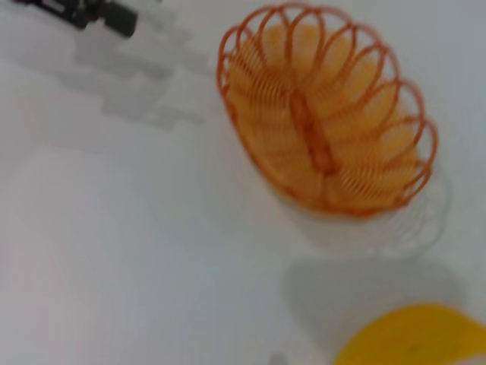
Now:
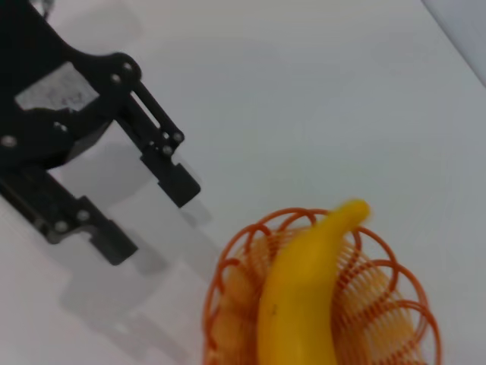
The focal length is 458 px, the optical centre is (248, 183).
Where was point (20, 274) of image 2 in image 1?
[79, 110]
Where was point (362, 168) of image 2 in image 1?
out of view
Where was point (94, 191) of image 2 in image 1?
[112, 48]
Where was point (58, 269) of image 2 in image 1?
[105, 101]
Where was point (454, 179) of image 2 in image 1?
out of view
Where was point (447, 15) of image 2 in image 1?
out of view
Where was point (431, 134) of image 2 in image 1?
out of view
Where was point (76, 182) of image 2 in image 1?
[97, 45]
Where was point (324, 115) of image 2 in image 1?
out of view
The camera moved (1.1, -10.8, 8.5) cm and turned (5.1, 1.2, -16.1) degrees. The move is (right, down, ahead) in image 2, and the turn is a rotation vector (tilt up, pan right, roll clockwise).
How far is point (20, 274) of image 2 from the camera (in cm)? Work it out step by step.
In image 1: (79, 110)
Lens distortion: small
Corrected for the turn = (79, 110) rotated by (-5.1, -1.2, 16.1) degrees = (92, 106)
Disparity in y = 106 − 274 = -168 px
Pixels from centre = 106 − 183 = -77 px
Depth = (focal length × move down − pixels from centre × move ahead) / disparity = (458 × (-10.8) − (-77) × 8.5) / (-168) = (-4946.4 − (-654.5)) / (-168) = -4291.9 / (-168) = 25.5 cm
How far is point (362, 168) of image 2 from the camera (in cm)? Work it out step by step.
In image 1: out of view, so can't triangulate
Estimated depth ≈ 34.5 cm
